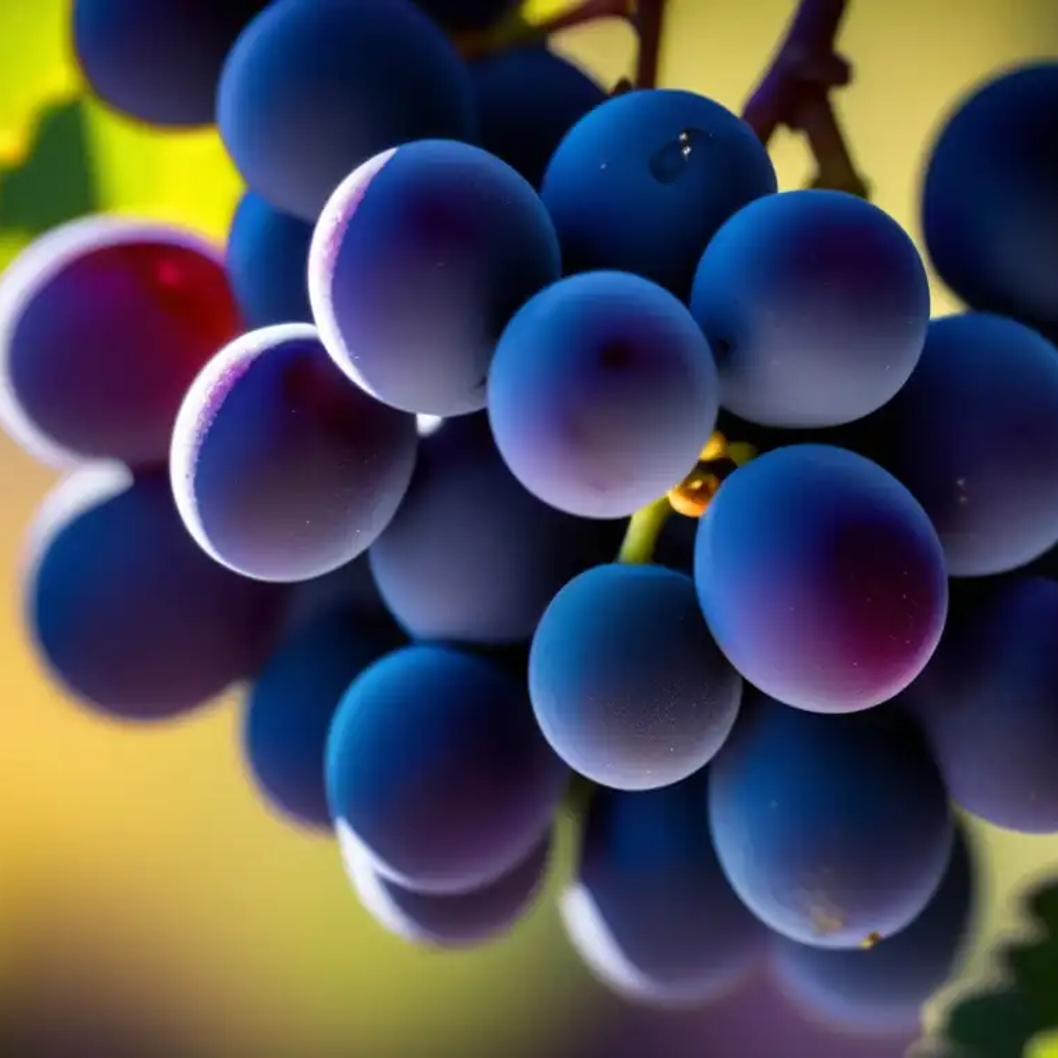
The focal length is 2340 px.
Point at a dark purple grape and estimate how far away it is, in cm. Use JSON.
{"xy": [820, 577], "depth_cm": 13.8}
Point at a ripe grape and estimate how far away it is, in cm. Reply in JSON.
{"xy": [427, 273], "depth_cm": 14.1}
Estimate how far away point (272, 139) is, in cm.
15.9
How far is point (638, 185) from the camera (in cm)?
14.9
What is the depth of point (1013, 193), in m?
0.165
